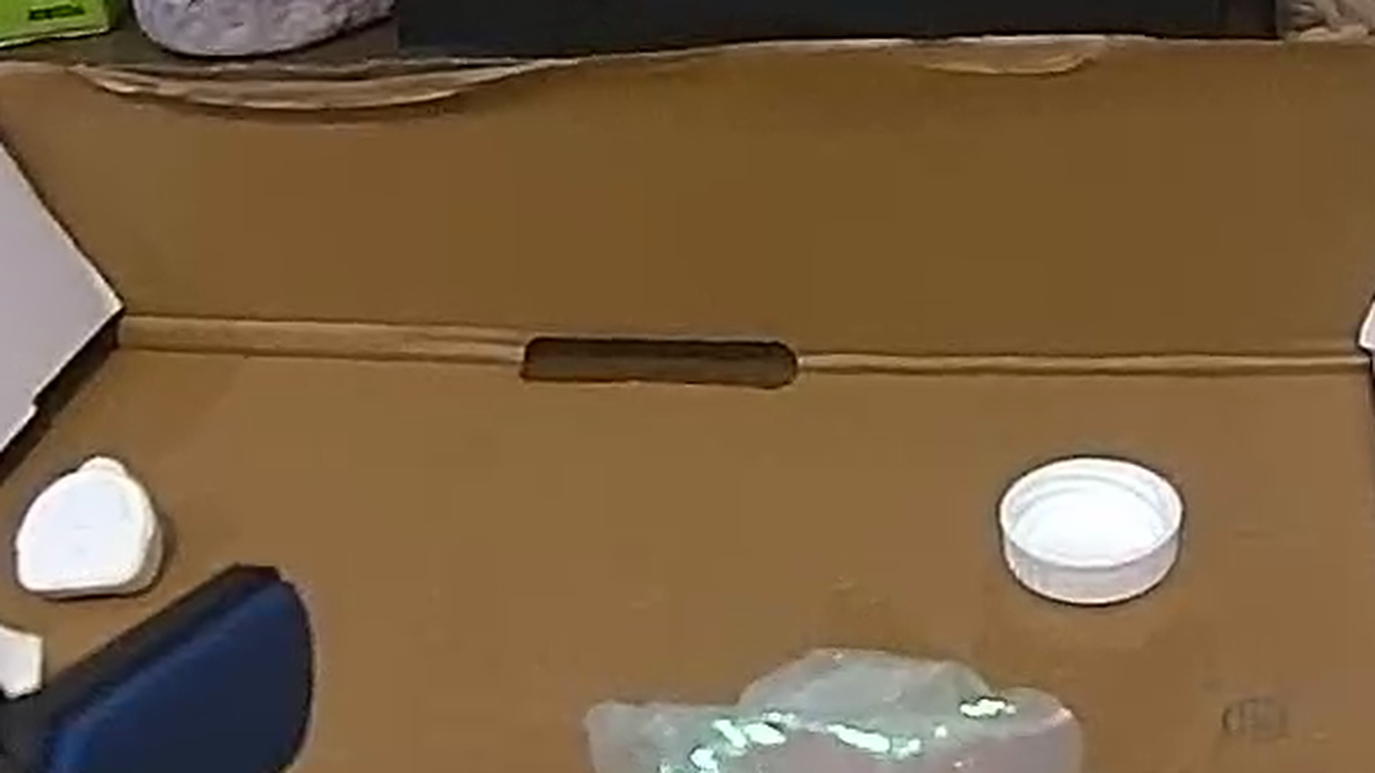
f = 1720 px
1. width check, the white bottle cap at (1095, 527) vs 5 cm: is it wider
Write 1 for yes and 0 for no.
0
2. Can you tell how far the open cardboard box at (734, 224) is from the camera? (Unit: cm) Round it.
34 cm
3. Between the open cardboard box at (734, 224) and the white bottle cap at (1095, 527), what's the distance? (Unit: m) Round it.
0.10 m
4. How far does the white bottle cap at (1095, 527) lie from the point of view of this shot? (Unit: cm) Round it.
28 cm
